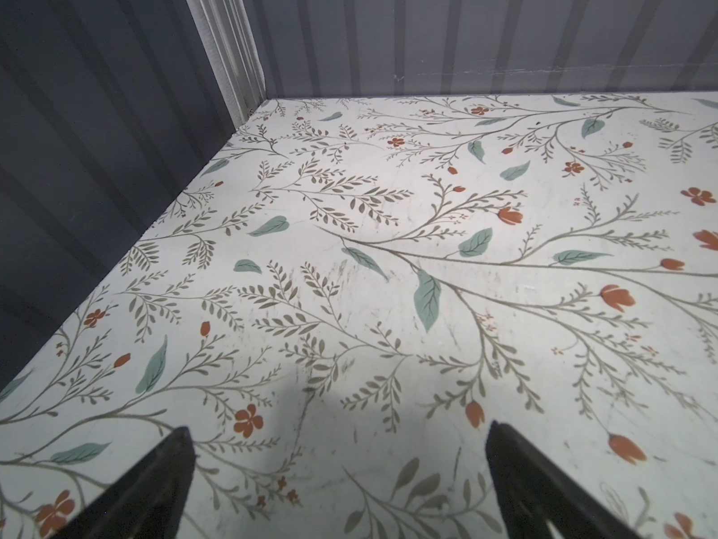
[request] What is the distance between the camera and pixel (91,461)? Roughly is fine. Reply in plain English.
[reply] Around 0.14 m.
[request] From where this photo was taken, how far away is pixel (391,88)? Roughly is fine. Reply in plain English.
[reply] It's about 0.39 m away.
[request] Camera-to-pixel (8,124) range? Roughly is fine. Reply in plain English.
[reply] Approximately 0.20 m.
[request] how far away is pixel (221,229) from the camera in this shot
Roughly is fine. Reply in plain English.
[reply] It's 0.24 m away.
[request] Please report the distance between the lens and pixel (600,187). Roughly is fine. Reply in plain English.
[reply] It's 0.22 m away.
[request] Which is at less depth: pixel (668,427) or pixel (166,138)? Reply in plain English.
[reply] The closer one is pixel (668,427).
